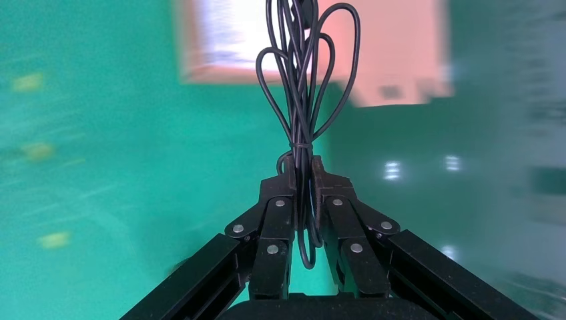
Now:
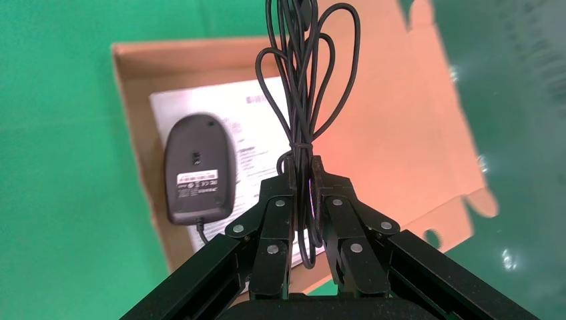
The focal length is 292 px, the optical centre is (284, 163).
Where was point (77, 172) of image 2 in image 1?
out of view
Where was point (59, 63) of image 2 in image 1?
out of view
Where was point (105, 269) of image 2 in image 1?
[57, 37]
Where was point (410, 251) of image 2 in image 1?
on the gripper
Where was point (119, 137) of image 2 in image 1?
out of view
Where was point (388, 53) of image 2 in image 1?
out of view
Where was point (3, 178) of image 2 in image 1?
out of view
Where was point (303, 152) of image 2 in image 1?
on the gripper
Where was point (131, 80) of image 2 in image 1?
out of view
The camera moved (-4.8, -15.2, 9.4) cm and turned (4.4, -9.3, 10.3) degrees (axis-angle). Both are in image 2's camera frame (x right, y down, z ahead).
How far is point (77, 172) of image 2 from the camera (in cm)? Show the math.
Match in image 1: out of view, so can't triangulate
Depth ≈ 24.1 cm
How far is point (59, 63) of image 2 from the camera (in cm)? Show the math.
Match in image 1: out of view, so can't triangulate
Depth ≈ 24.9 cm
